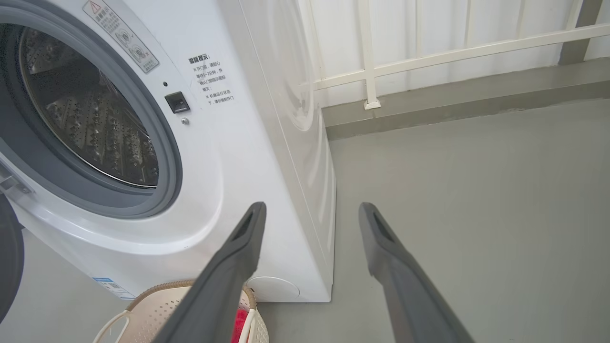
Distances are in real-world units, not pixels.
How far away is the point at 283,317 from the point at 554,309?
21.16 inches

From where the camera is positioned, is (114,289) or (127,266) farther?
(114,289)

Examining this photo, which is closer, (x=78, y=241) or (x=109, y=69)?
(x=109, y=69)

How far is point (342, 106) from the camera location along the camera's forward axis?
4.060 feet

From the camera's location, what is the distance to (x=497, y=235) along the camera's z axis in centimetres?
55.7

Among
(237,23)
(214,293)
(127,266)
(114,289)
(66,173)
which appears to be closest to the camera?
(214,293)

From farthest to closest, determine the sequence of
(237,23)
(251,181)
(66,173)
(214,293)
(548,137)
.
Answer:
1. (548,137)
2. (66,173)
3. (251,181)
4. (237,23)
5. (214,293)

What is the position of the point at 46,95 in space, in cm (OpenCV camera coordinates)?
(-52.3, -19.7, 45.3)

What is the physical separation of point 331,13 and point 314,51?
6.38 inches

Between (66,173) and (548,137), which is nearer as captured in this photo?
(66,173)

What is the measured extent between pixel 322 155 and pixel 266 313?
0.419m

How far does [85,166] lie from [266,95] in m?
0.450

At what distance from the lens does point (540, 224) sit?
0.547m

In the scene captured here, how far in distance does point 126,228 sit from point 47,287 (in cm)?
75.7

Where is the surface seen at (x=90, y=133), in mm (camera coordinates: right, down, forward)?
(-541, -147, 584)

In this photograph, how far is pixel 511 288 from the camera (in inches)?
18.06

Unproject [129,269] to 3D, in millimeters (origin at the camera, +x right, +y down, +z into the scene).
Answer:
(-392, 179, 524)

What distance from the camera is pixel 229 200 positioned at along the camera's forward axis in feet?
1.121

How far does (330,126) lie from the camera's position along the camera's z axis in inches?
42.76

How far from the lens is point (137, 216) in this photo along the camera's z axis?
42.4 cm

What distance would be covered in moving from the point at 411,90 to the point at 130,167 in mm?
1259

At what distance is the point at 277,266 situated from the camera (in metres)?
0.441

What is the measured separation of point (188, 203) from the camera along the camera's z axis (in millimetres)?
387
